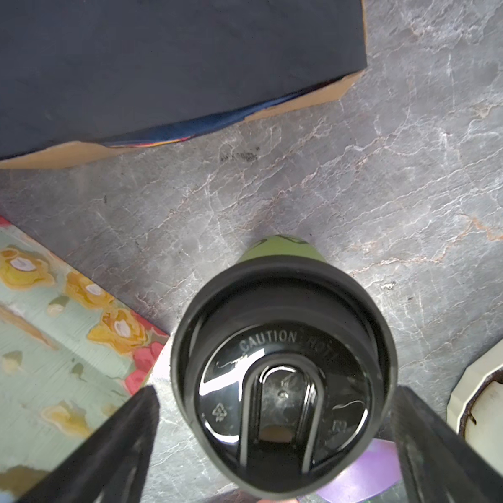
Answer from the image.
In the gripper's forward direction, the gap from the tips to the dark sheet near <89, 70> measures 10 cm.
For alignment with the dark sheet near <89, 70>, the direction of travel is left.
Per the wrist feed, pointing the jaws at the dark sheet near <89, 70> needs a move up.
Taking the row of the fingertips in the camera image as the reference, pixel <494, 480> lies below it.
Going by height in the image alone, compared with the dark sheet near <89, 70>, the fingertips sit lower.
